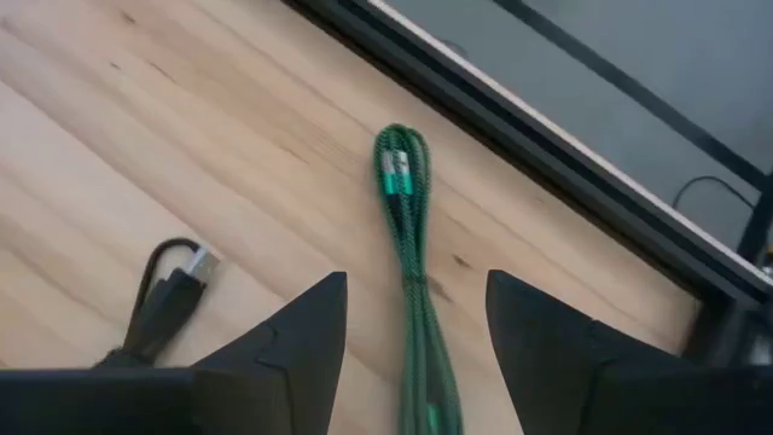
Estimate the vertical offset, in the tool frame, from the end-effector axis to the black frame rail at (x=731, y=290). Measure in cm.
down 5.4 centimeters
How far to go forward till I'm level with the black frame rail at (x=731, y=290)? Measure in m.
about 0.088 meters
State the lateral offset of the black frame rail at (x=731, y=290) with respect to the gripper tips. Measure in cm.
right 17.8 centimeters
